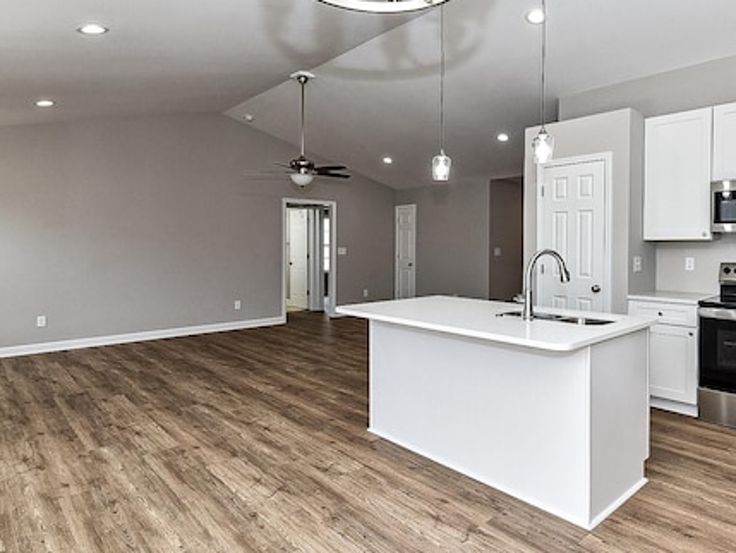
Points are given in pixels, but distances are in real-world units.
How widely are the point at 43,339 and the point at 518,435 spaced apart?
619 centimetres

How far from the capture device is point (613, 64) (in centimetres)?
433

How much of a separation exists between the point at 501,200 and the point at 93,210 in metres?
5.87

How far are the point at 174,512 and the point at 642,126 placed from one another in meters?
4.24

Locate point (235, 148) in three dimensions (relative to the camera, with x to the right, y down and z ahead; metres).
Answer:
(-1.94, -1.92, 8.20)

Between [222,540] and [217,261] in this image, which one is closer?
[222,540]

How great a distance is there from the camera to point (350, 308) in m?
3.57

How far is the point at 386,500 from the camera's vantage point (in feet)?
9.38

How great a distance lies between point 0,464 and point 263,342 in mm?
3849

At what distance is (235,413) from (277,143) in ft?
17.4

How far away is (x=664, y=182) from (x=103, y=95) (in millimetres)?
5218

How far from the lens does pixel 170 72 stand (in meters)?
4.85

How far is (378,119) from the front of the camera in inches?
277

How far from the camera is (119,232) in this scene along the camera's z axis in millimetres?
7325

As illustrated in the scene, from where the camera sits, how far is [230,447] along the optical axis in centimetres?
370

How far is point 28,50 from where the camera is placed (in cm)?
366

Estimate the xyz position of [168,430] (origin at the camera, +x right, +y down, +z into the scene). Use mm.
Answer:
(-1392, 1082, 4066)

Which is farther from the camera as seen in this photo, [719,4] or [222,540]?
[719,4]

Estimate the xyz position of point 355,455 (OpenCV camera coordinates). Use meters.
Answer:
(-0.06, 1.11, 3.45)

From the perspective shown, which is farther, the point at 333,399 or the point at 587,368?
the point at 333,399

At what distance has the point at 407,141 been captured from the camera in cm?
757

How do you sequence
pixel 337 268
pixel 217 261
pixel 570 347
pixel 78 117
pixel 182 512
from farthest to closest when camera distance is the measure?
1. pixel 337 268
2. pixel 217 261
3. pixel 78 117
4. pixel 182 512
5. pixel 570 347

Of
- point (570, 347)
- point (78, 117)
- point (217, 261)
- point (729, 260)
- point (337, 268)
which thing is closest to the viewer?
point (570, 347)
